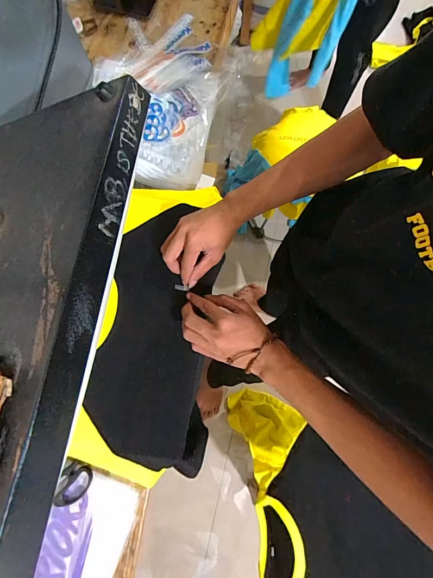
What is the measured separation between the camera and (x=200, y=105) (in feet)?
2.13

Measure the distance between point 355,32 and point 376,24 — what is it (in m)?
0.07

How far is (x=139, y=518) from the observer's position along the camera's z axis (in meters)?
0.60

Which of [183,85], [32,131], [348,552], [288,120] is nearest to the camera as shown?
[32,131]

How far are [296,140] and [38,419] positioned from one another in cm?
94.9

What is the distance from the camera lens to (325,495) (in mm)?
825

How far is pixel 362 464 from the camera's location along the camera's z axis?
386 mm

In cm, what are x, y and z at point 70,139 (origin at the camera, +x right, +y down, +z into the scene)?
(-14.4, -15.0, 27.9)

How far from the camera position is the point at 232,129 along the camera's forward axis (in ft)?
4.63

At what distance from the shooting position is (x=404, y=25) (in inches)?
52.50

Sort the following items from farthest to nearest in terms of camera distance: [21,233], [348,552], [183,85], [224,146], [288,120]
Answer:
[224,146], [288,120], [348,552], [183,85], [21,233]

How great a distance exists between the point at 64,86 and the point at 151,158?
254 millimetres

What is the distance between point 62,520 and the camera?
1.904 feet

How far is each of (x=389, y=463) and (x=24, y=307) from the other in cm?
37.7

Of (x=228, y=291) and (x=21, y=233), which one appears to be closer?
(x=21, y=233)

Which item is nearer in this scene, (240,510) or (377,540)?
(377,540)

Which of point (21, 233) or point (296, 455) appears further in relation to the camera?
point (296, 455)

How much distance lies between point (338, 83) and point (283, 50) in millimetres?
288

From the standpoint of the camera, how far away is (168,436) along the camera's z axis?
51.9 cm

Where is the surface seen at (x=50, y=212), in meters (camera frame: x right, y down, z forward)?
(-0.150, -0.073, 0.270)

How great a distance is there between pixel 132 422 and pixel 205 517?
0.98 m

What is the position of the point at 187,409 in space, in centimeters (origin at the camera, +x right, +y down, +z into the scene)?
(-4.8, 17.3, 54.1)

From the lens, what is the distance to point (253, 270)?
1359 millimetres
